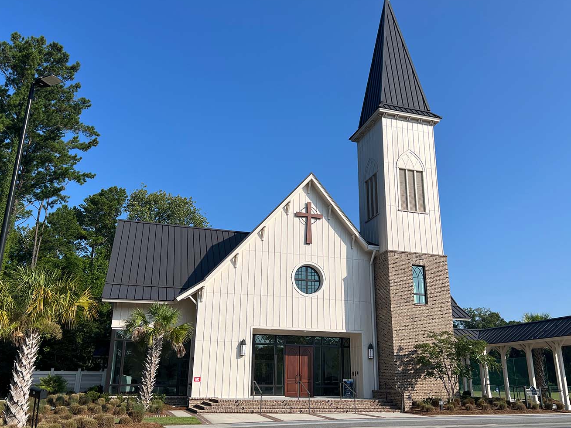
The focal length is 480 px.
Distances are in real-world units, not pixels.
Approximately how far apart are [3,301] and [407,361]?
1530 centimetres

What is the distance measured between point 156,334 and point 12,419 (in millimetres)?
6835

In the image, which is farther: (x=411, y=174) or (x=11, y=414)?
(x=411, y=174)

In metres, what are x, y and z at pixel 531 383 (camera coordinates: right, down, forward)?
(12.00, 8.25, 22.85)

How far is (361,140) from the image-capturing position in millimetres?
26186

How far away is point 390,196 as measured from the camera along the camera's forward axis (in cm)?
2306

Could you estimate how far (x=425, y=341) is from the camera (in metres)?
20.9

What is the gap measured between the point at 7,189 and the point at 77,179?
697 cm

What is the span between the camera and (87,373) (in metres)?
22.2

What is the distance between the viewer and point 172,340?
18035mm

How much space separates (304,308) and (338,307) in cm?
167

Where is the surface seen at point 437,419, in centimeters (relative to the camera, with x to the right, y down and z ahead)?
(525, 709, 1624)

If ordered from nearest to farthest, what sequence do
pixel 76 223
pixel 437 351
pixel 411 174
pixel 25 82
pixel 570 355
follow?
pixel 437 351
pixel 411 174
pixel 25 82
pixel 76 223
pixel 570 355

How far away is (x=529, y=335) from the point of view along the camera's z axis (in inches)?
904

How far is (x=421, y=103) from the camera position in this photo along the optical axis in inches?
989

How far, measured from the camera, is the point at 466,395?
2154cm

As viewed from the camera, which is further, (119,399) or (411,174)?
(411,174)

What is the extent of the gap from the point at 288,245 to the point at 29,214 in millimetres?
27529

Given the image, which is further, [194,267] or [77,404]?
[194,267]

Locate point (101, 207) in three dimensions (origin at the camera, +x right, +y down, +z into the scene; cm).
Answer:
(-1770, -59, 4632)

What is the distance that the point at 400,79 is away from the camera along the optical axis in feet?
84.7

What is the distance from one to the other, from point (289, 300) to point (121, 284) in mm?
7299

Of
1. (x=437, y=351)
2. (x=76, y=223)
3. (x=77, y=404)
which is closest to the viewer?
(x=77, y=404)
